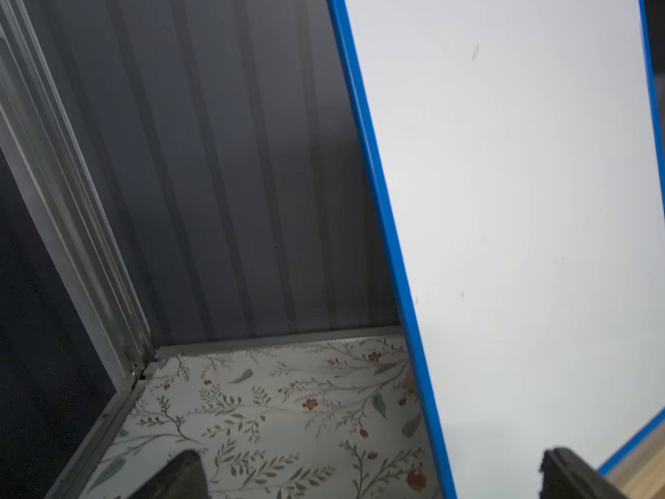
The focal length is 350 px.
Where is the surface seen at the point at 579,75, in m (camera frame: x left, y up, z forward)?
(-0.142, 0.093, 0.191)

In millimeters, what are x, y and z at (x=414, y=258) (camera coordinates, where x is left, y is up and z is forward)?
(-36, -4, 149)

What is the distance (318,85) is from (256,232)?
0.538ft

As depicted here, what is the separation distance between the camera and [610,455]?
0.614 feet

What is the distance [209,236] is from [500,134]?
0.340 metres

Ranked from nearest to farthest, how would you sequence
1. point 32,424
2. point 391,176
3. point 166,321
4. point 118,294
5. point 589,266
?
point 391,176, point 589,266, point 32,424, point 118,294, point 166,321

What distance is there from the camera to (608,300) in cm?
19.4

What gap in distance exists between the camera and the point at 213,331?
473mm

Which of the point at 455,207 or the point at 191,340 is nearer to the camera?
the point at 455,207

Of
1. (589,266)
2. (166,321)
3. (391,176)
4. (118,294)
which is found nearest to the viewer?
(391,176)

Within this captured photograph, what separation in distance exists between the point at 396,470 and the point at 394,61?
0.285 meters

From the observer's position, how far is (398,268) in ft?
0.478

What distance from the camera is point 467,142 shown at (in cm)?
16.1

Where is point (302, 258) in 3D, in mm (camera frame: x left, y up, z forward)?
(34, -12, 427)

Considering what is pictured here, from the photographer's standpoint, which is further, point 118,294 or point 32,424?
point 118,294

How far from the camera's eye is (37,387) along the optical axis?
0.358 meters

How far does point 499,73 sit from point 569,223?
0.282 feet

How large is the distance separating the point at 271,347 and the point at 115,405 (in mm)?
170

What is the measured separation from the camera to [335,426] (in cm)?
32.9

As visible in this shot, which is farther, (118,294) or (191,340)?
(191,340)

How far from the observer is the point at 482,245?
0.537 ft

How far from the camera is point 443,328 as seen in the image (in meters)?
0.153

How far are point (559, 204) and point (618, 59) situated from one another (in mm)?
103
